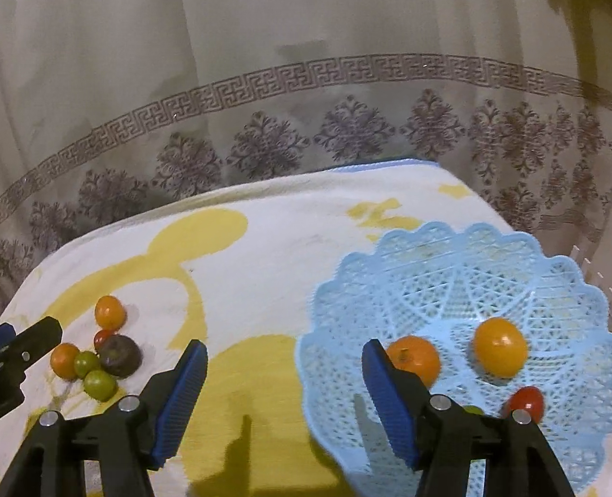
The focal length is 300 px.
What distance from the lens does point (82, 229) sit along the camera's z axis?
1.710 ft

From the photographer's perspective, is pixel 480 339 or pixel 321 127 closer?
pixel 480 339

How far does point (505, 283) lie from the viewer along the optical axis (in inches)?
7.80

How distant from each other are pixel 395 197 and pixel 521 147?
338 mm

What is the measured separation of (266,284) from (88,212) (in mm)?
491

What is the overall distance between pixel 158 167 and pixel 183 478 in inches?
19.32

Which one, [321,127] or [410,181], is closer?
[410,181]

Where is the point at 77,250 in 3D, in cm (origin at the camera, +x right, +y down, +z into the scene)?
(-40.4, -0.5, 41.1)

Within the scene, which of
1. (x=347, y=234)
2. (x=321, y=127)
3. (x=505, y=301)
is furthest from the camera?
(x=321, y=127)

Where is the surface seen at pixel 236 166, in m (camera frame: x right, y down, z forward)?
(-0.121, -0.147, 0.503)

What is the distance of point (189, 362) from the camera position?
0.094 m

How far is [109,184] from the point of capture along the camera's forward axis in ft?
1.586

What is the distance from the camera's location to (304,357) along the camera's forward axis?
0.146m

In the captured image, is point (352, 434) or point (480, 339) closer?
point (352, 434)

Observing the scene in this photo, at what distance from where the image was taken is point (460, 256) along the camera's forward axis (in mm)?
217

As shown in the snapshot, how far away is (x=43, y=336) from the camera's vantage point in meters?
0.113

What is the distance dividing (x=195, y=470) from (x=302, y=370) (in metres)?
0.112

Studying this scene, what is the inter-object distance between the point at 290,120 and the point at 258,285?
317 millimetres

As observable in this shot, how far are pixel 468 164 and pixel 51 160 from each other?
2.645 feet

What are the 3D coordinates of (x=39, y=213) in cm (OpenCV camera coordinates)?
(-58.1, -9.3, 45.1)

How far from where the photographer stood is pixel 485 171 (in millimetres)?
434

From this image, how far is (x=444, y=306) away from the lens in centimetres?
21.4

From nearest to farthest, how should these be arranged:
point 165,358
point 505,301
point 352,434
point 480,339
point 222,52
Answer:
point 352,434 < point 480,339 < point 505,301 < point 165,358 < point 222,52
